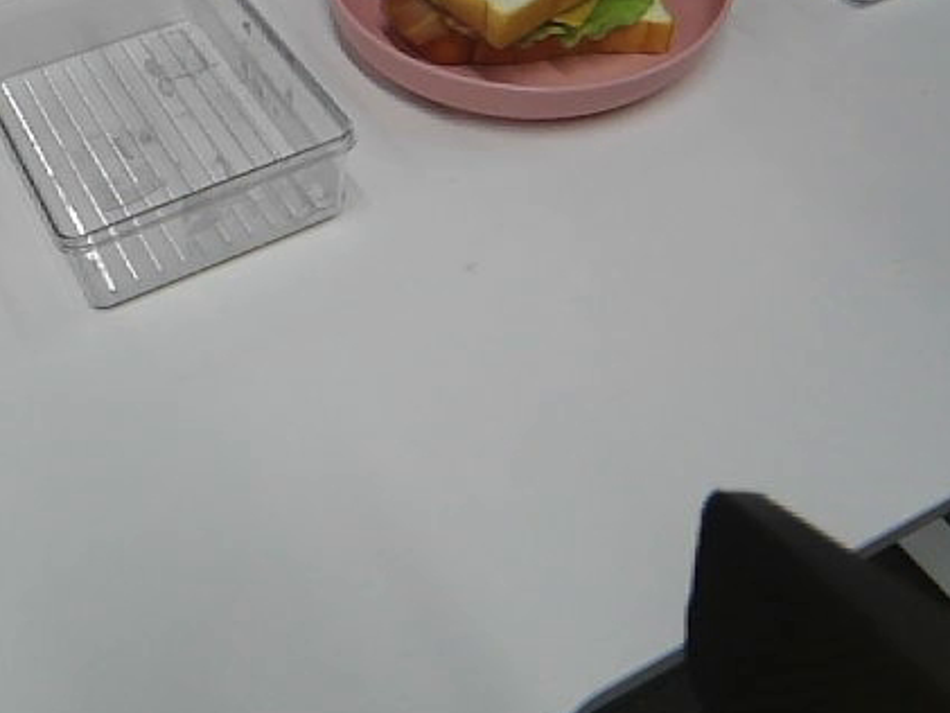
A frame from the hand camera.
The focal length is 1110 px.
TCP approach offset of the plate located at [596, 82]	0.41 meters
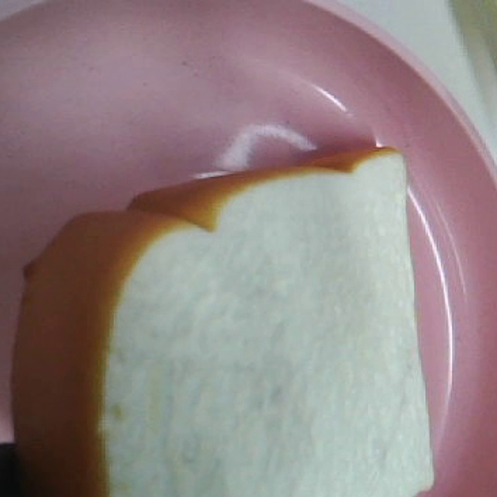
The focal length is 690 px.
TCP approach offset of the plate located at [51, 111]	0.07 meters
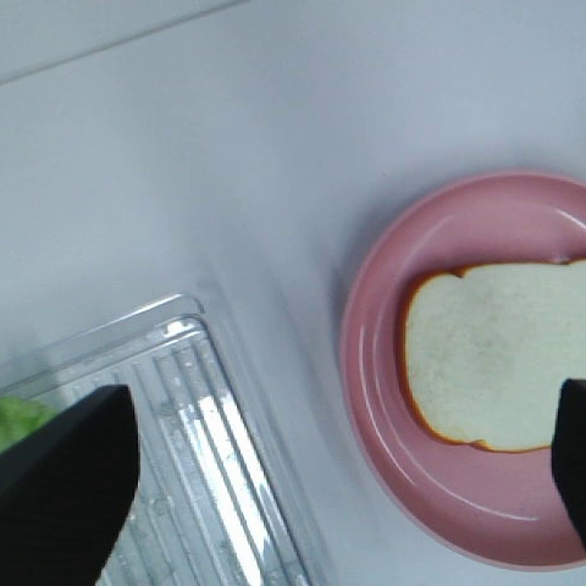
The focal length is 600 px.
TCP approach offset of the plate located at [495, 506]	0.16 meters
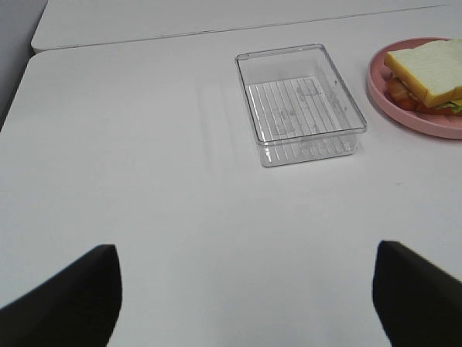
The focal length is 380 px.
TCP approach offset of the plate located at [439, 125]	0.36 meters
